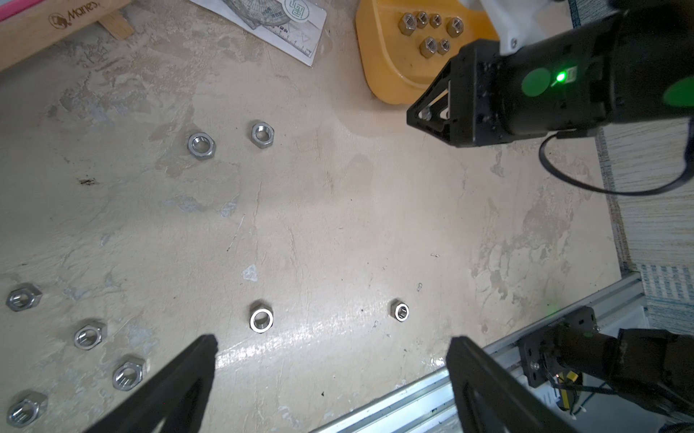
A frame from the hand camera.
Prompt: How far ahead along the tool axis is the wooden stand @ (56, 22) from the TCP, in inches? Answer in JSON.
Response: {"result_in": 6.2}

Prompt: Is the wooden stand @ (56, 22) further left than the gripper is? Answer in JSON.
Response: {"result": true}

